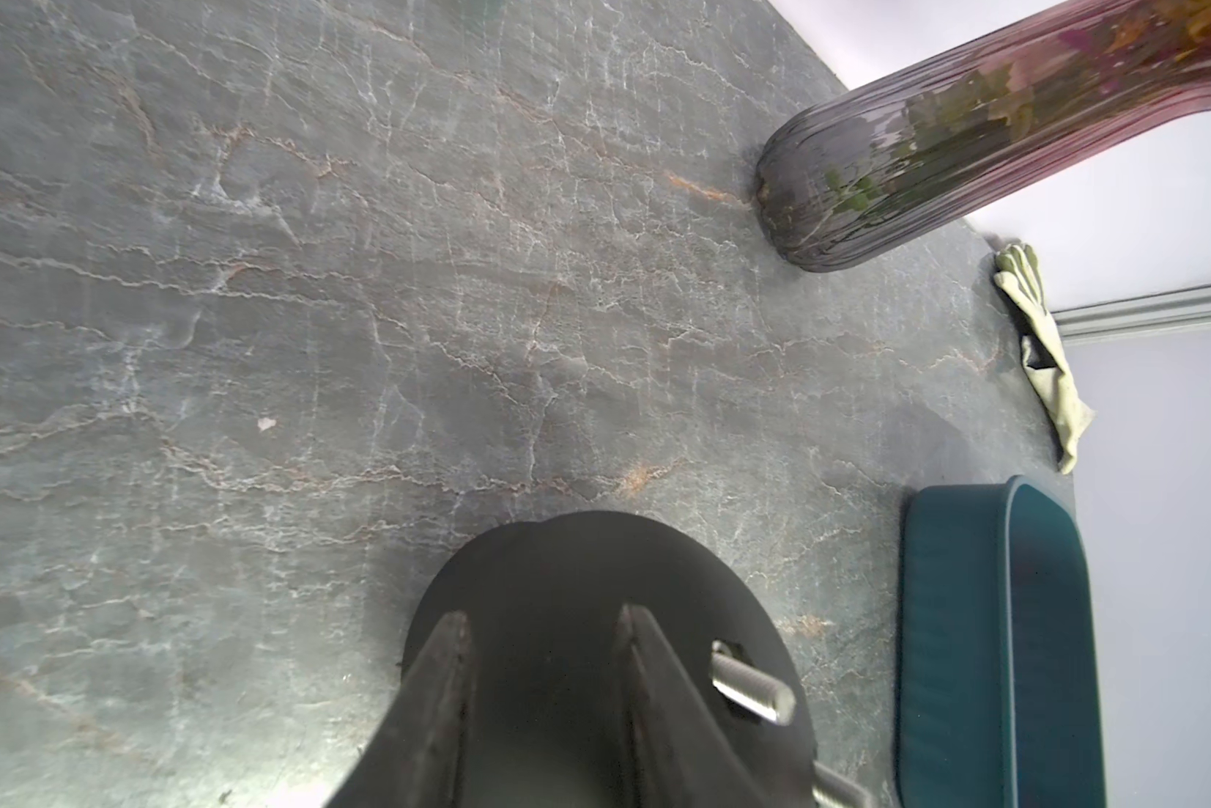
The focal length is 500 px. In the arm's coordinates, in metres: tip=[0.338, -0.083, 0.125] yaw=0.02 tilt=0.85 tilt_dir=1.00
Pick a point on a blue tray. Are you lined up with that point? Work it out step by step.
Blue tray: pixel (995, 693)
Spot straight below the gripper: (381, 559)
Error right in the picture ≈ 0.349 m
Error up in the picture ≈ -0.092 m
Picture right, in the arm's axes = (cos(yaw), sin(yaw)) = (cos(0.02), sin(0.02)) = (1.000, 0.020)
Picture up, in the arm's axes = (-sin(yaw), cos(yaw)) = (-0.020, 1.000)
Move = error right * picture right + error up * picture up = 0.349 * (1.000, 0.020) + (-0.092) * (-0.020, 1.000) = (0.351, -0.085) m
Goal = tip + move = (0.338, -0.083) + (0.351, -0.085) = (0.689, -0.168) m
Length of the move = sqrt(0.351^2 + (-0.085)^2) = 0.361 m
Lined up (within 0.02 m)? 0.361 >= 0.02, so no
